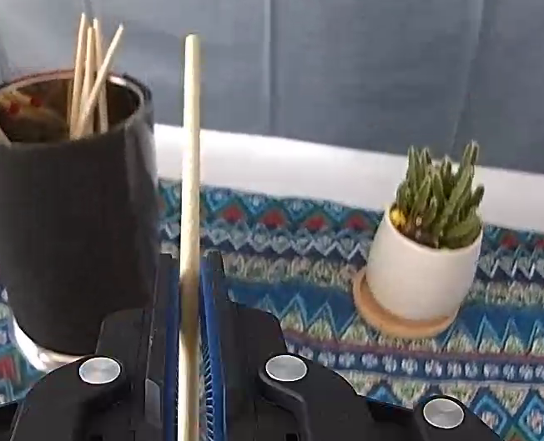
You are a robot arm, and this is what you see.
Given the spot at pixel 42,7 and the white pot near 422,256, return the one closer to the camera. white pot near 422,256
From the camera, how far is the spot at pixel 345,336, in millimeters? 352
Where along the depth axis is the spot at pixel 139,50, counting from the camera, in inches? 20.6
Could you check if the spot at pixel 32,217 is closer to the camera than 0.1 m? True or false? False
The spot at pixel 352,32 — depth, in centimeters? 46.9
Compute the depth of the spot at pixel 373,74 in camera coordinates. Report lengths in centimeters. 49.0
